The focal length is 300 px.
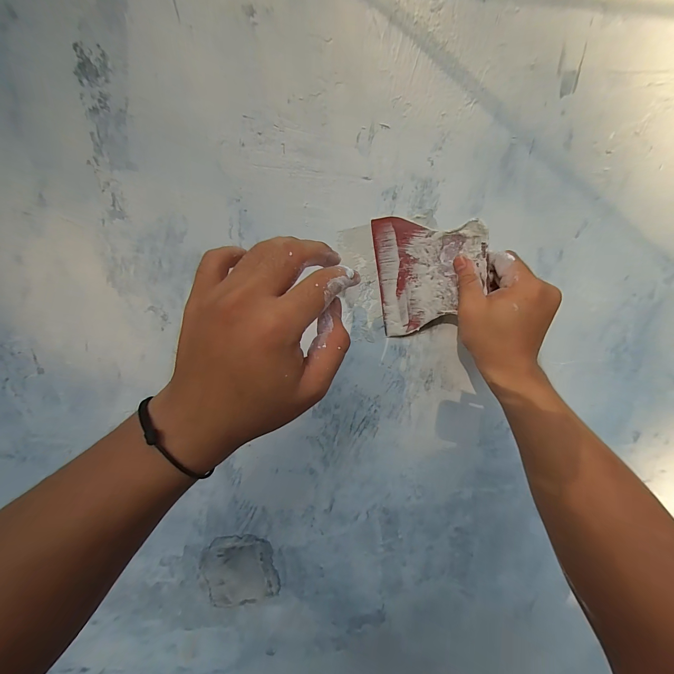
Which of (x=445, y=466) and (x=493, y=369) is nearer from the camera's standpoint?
(x=493, y=369)

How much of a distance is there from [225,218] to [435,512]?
1.566ft

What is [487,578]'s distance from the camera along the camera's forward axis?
0.503 meters

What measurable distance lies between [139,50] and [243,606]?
0.708 m

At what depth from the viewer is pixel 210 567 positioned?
0.449 m

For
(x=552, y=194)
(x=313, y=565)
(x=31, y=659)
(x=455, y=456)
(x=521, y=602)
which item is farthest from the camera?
(x=521, y=602)

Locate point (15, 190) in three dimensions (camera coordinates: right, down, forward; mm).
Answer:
(-281, -128, 264)

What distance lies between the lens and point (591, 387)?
387 mm

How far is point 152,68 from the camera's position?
244 mm

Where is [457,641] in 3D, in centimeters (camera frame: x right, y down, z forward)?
(22.2, 56.1, 55.6)

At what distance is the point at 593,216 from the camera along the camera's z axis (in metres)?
0.312

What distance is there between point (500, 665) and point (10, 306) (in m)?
0.953

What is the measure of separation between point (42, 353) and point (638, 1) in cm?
64.6

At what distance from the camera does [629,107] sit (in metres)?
0.280

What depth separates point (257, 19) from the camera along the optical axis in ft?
0.784

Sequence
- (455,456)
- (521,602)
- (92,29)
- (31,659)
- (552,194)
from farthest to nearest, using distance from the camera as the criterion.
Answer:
(521,602) > (455,456) > (552,194) > (92,29) > (31,659)

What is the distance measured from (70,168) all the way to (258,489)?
1.311 ft

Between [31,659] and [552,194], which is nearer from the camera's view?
[31,659]

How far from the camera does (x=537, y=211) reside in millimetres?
307

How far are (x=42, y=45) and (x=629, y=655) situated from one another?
590 millimetres

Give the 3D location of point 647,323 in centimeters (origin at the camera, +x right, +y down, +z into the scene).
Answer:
(36.8, -1.6, 35.8)

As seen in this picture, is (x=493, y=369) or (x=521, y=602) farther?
(x=521, y=602)

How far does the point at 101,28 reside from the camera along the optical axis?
235 mm
